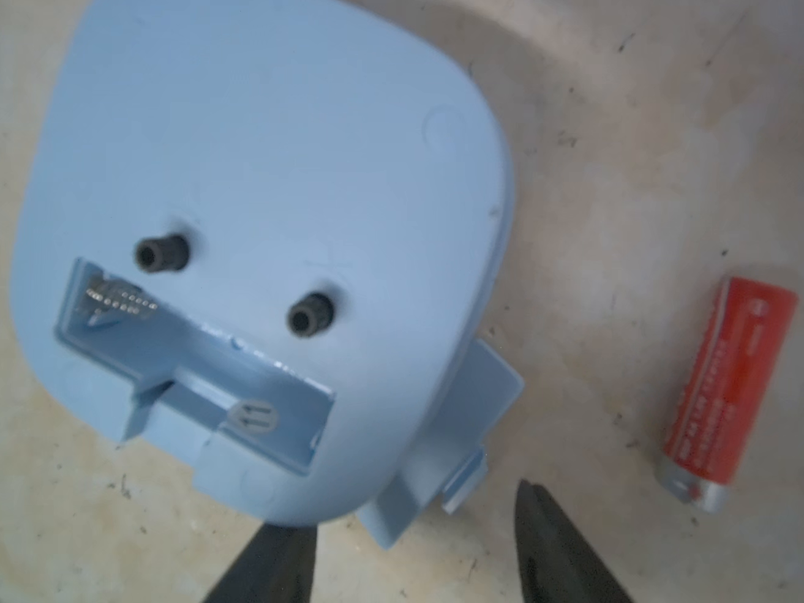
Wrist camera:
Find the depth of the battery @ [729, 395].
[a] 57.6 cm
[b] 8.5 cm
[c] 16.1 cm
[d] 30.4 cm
b

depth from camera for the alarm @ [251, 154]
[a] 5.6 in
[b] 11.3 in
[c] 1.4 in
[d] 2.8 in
d

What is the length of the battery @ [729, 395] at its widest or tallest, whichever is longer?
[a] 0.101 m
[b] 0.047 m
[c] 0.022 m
b

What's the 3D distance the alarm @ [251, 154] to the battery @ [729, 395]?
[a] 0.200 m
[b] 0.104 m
b

